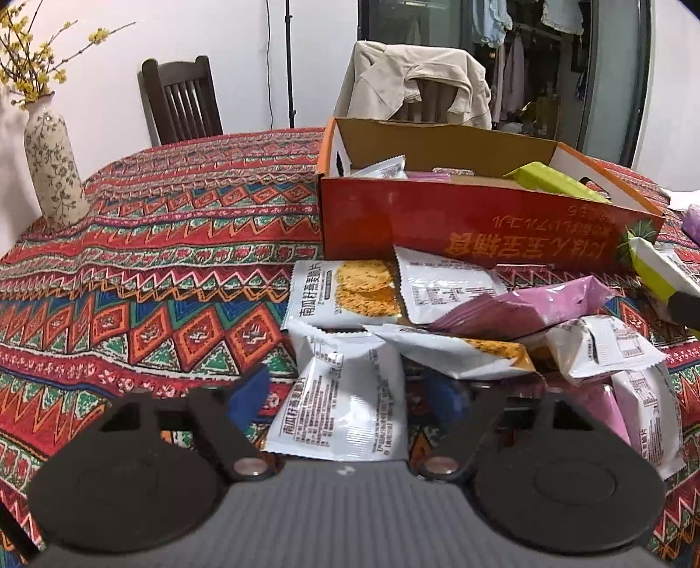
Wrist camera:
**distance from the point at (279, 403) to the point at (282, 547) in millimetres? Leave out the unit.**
117

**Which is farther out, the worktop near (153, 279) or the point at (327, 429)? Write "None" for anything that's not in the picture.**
worktop near (153, 279)

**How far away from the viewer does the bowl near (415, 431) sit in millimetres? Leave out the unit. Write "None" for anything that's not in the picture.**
None

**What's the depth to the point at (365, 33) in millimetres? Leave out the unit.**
1436

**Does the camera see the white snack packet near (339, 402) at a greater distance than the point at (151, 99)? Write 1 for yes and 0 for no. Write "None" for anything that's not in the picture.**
0

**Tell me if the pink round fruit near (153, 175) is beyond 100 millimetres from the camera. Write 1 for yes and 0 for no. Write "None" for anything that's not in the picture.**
None

